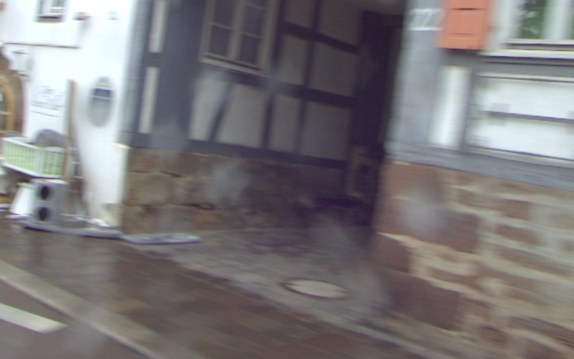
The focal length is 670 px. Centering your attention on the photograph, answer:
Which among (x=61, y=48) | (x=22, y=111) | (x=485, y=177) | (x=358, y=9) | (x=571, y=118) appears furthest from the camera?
(x=358, y=9)

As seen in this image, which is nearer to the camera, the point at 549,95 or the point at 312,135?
the point at 549,95

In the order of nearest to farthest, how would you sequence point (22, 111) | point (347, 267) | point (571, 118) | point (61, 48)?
point (571, 118), point (347, 267), point (61, 48), point (22, 111)

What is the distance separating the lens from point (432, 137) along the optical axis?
17.6 feet

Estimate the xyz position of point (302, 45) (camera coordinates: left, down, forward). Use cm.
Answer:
(-22, -187, 960)

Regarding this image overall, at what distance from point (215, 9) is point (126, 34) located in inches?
54.2

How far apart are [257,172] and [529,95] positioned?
4.84 meters

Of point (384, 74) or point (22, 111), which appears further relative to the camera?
point (384, 74)

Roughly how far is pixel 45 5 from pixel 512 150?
23.2 feet

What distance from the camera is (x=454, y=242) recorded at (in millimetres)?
5166

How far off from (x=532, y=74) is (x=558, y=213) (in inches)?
37.8

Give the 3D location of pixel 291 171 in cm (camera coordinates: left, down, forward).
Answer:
(-6, -12, 970)

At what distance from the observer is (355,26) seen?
10.4 metres

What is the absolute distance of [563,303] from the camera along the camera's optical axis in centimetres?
467

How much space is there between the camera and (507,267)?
16.1ft

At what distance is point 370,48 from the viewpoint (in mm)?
10496

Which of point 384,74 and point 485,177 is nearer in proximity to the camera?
point 485,177

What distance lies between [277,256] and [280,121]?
2.28 m

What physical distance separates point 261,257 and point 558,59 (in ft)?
13.3

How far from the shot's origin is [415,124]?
5451 millimetres

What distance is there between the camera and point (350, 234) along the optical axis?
991 cm

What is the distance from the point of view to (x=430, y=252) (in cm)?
528

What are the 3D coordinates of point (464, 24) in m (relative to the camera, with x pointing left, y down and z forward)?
(-1.35, -1.14, 5.13)
